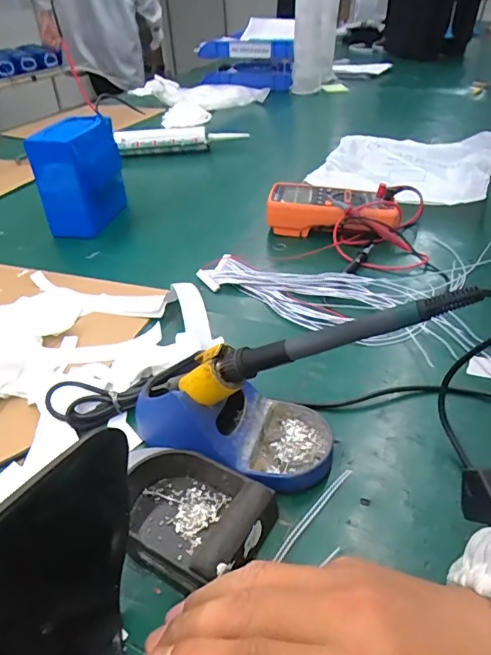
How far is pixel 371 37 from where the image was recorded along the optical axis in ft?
6.36

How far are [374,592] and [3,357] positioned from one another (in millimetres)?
397

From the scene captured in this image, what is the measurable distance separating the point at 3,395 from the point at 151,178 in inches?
26.22

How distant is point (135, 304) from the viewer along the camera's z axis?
532 millimetres

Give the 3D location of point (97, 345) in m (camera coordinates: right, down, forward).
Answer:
(-0.153, 0.019, 0.483)

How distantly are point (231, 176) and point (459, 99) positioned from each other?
2.273 ft

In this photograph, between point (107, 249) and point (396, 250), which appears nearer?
point (396, 250)

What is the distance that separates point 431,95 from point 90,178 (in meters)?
1.02

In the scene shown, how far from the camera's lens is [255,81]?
136.2 centimetres

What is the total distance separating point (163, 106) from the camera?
1292mm

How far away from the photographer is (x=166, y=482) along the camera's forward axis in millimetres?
351

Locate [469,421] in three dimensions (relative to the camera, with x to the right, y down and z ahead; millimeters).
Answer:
(190, 79, 394)

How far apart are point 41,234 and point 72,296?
224mm

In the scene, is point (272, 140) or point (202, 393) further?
point (272, 140)

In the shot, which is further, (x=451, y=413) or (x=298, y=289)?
(x=298, y=289)

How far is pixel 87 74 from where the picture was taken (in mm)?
2075

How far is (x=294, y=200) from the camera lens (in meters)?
0.65

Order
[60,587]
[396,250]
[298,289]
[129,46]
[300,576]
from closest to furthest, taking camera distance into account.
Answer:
1. [300,576]
2. [60,587]
3. [298,289]
4. [396,250]
5. [129,46]

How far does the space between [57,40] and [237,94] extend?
3.605 ft

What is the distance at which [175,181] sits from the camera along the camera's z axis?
3.225 ft

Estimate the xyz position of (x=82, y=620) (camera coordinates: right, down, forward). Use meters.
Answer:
(-0.095, 0.170, 0.271)

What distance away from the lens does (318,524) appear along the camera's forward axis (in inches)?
12.73

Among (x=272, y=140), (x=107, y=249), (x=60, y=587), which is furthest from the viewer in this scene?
(x=272, y=140)
